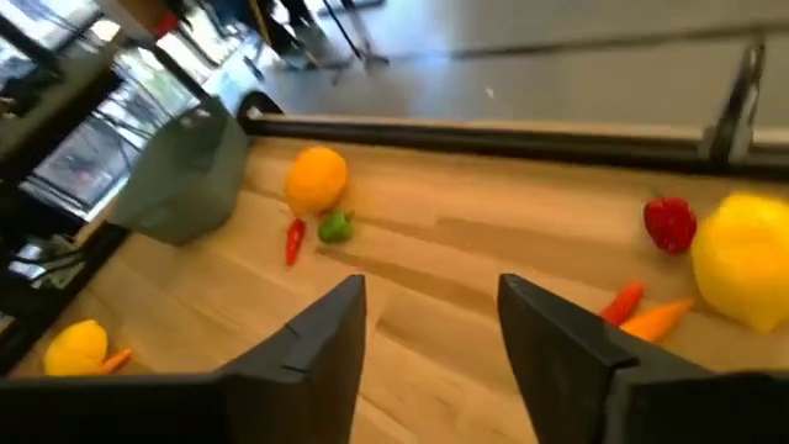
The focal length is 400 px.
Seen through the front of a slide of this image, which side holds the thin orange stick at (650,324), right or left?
Right.
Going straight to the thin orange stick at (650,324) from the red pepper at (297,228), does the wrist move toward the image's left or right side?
Right.
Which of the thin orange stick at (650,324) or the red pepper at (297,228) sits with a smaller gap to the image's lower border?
The thin orange stick.
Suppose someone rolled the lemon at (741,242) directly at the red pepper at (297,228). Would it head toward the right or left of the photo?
Left.
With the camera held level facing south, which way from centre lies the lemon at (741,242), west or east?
West.
